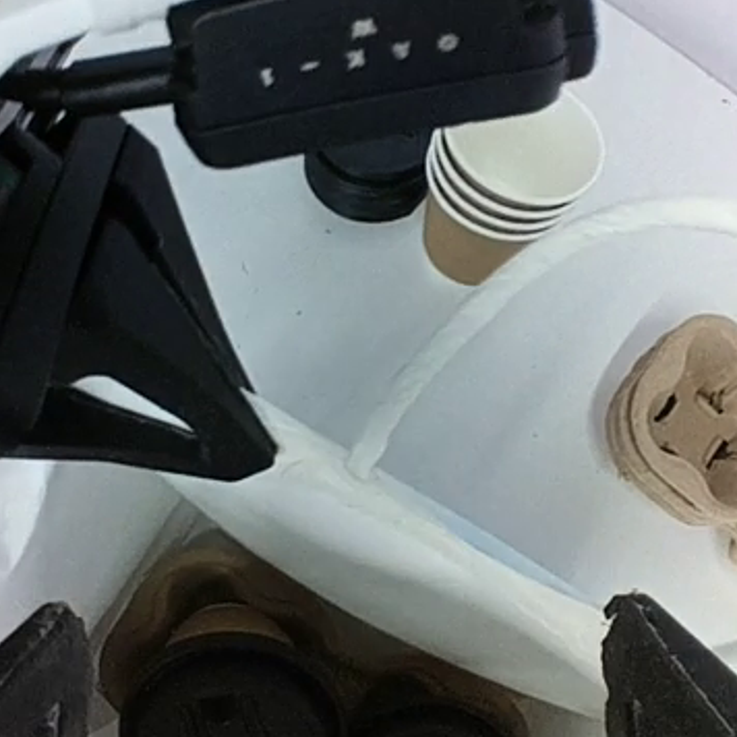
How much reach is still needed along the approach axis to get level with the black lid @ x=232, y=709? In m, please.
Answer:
0.078 meters in the pointing direction.
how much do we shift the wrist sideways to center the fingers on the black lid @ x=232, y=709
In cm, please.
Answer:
For the black lid @ x=232, y=709: 4.2 centimeters to the left.
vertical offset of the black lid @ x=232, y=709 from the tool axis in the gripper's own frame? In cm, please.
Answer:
For the arm to point straight at the black lid @ x=232, y=709, its up/down shift in the tool frame is 15.6 centimeters down.
